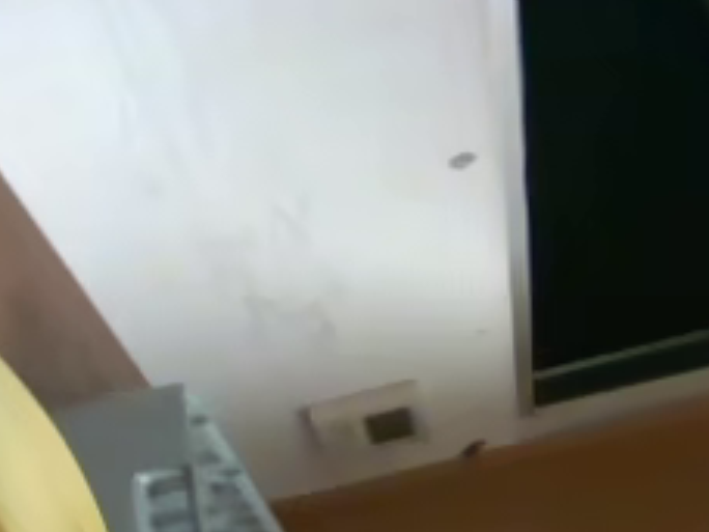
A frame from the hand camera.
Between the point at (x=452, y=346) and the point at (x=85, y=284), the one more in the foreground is the point at (x=85, y=284).
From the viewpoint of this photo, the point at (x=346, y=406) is 113.1 centimeters away.
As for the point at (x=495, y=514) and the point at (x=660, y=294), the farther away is the point at (x=495, y=514).
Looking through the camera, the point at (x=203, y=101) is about 72.7 centimeters away.
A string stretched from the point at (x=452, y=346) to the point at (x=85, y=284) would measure 39.7 centimeters.
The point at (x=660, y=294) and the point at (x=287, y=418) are 40.2 centimeters apart.
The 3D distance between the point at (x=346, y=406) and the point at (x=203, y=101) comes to 49.7 centimeters.
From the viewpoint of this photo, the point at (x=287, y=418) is 113.4 centimeters away.
